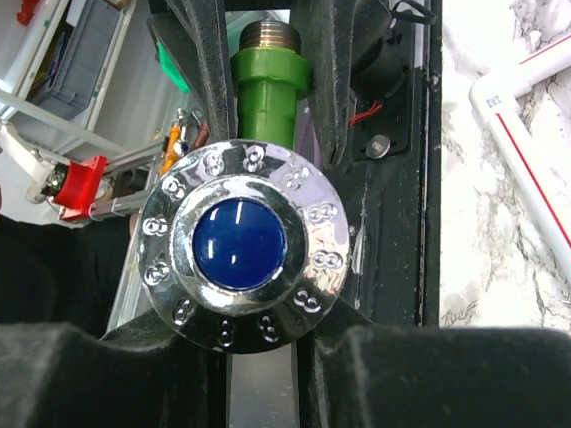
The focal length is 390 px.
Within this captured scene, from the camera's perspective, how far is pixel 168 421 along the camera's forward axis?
0.066 metres

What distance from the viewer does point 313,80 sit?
0.399 ft

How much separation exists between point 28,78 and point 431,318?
2208mm

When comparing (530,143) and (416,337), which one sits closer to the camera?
(416,337)

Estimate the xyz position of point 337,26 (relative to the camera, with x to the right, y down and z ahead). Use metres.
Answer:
(0.014, -0.052, 0.107)

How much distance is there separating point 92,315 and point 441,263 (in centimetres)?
87.3

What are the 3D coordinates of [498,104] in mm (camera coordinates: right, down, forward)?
(189, -97, 347)

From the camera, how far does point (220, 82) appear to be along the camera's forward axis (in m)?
0.106

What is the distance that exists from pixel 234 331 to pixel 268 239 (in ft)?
0.060

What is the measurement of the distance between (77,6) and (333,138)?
8.138 feet

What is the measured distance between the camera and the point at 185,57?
14.0cm

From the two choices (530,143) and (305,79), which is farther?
(530,143)

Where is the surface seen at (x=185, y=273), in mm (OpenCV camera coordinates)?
(-17, 10, 66)

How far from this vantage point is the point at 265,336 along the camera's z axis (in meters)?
0.071

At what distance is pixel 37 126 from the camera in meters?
2.007

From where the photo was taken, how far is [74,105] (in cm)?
200.1

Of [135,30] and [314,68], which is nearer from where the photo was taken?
[314,68]

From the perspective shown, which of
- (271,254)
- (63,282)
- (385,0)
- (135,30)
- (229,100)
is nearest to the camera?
(271,254)

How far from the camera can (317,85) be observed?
0.390 feet

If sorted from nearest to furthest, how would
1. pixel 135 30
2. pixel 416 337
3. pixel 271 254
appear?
1. pixel 416 337
2. pixel 271 254
3. pixel 135 30

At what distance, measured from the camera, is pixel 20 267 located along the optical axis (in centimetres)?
90.1

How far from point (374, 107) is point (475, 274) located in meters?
0.227

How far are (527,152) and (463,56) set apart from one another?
0.156 meters
